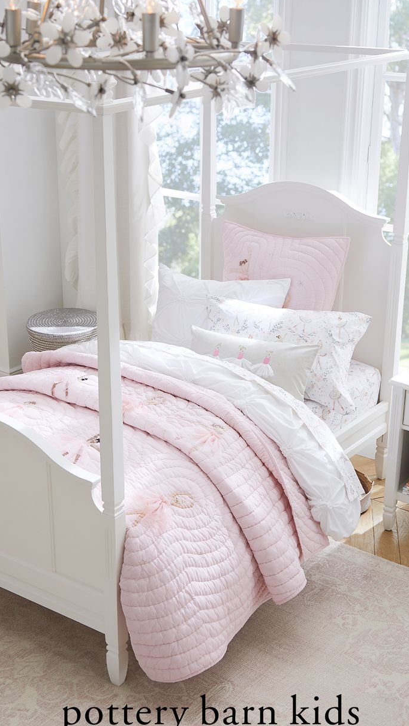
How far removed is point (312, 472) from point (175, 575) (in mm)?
606

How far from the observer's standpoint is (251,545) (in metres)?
2.31

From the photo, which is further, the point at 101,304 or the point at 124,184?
the point at 124,184

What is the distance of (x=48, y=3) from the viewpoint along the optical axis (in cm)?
110

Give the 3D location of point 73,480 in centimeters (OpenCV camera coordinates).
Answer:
(-33, 30, 211)

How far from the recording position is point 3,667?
7.46ft

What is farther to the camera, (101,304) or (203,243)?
(203,243)

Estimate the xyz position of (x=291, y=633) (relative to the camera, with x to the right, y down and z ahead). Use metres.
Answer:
(0.26, 0.80, 2.44)

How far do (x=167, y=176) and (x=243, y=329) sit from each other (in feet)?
4.08

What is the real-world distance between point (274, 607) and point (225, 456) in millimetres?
553

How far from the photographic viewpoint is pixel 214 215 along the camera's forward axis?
3.61 meters

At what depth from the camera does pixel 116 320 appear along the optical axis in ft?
6.24

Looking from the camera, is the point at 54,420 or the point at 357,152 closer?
the point at 54,420

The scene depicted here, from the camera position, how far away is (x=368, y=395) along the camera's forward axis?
3132 millimetres

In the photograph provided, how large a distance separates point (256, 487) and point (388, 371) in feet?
3.53

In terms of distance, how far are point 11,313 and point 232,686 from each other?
2415mm

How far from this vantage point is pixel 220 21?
1111mm

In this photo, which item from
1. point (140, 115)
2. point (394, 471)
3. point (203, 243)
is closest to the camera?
point (140, 115)

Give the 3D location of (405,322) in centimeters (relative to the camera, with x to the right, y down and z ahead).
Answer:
(82, -16, 335)

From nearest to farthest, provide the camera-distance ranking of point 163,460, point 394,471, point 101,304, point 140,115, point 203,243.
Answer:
point 140,115 < point 101,304 < point 163,460 < point 394,471 < point 203,243

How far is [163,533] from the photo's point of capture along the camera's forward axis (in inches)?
82.6

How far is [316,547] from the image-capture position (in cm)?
251

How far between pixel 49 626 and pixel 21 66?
5.95ft
